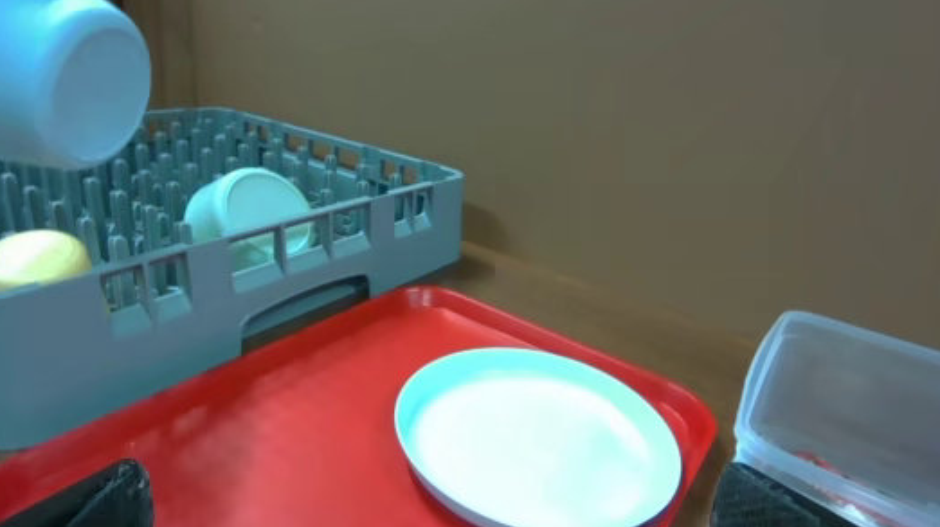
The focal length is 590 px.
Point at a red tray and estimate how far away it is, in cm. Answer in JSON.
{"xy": [299, 518], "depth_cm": 32.0}
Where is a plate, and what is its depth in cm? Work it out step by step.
Pixel: (539, 446)
Edges: (394, 412), (677, 482)
Span in pixels = sqrt((677 - 394)**2 + (482 - 412)**2) = 292 px
Physical span ~ 17.9 cm
Distance from the camera = focal length * physical span / span in pixels = 590 * 17.9 / 292 = 36.2 cm
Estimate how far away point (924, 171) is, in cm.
46.1
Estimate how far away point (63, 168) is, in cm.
33.7
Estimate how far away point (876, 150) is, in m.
0.477
